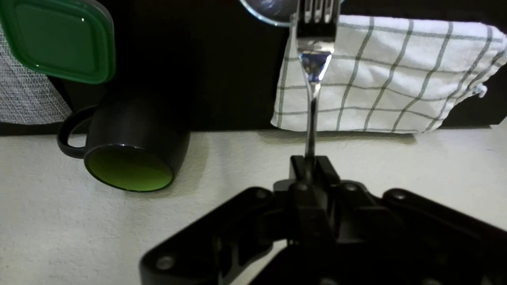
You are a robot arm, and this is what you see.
- For a grab at the centre of this view, which way would the grab be too far relative to the dark mug, right or left?
[A] left [B] right
- B
- If the camera panned left, would the green container at pixel x=58, y=31's distance from the centre of the view grow?
[A] yes [B] no
- B
